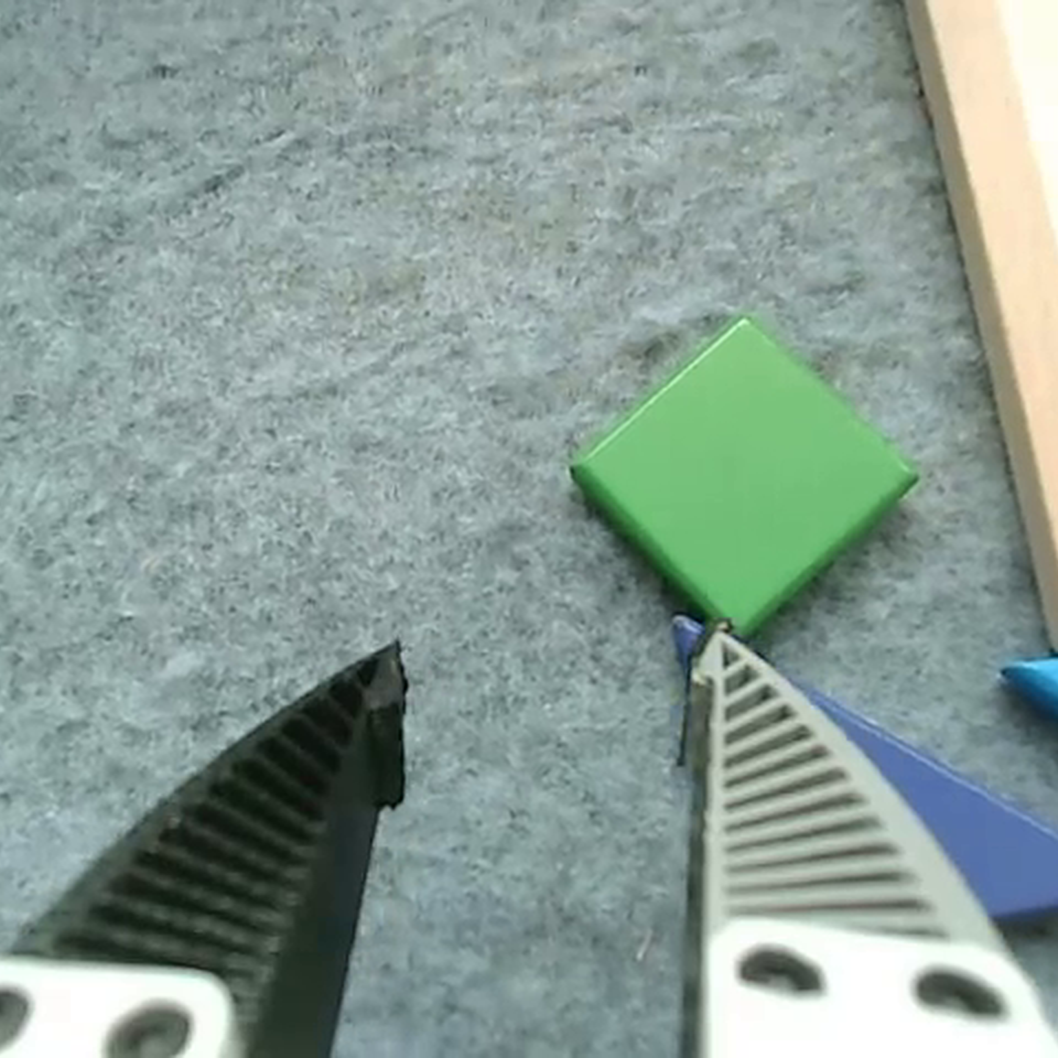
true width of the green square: 4 centimeters
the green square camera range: 14 centimeters
